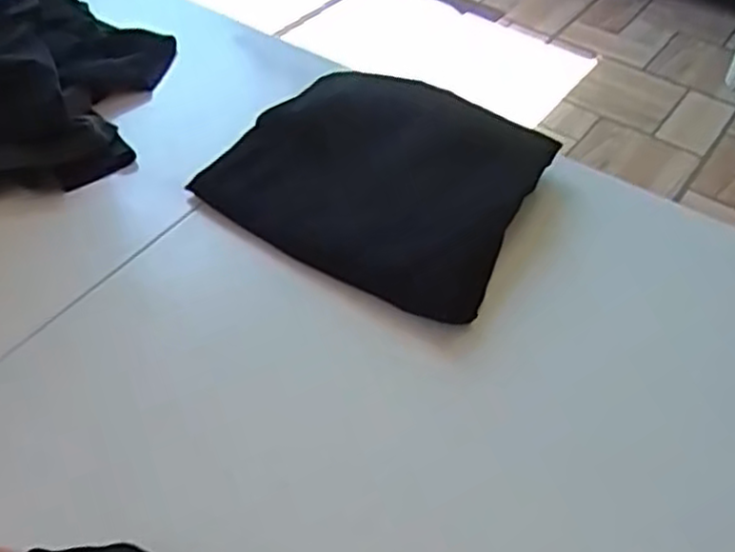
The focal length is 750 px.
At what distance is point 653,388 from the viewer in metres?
0.60

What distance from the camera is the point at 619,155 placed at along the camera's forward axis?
2017 millimetres

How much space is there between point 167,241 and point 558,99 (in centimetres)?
176.8

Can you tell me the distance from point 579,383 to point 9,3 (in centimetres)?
73.4

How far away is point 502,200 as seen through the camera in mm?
696

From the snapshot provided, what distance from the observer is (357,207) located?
2.305ft

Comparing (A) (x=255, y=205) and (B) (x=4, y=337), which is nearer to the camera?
(B) (x=4, y=337)

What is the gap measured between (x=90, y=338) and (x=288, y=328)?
0.554 ft

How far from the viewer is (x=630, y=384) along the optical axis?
60.6cm

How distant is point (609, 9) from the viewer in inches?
103.47

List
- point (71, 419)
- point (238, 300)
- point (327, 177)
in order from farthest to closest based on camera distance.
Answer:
point (327, 177), point (238, 300), point (71, 419)

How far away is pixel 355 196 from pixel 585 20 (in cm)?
217.8

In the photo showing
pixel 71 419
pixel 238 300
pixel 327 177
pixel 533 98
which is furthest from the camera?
pixel 533 98

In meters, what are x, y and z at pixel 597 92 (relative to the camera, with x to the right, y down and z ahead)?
(0.690, -0.550, 2.236)

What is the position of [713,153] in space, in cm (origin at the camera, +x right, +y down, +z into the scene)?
(95.0, -33.6, 204.6)

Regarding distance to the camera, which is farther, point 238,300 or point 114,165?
point 114,165

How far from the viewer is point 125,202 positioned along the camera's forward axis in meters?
0.74

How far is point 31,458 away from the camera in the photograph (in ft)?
1.92

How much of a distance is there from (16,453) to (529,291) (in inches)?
17.39

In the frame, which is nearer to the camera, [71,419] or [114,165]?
[71,419]

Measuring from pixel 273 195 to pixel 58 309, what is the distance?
22.0 centimetres

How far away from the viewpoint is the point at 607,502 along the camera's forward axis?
56.5 centimetres

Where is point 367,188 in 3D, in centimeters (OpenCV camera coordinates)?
(0.0, -8.3, 71.1)
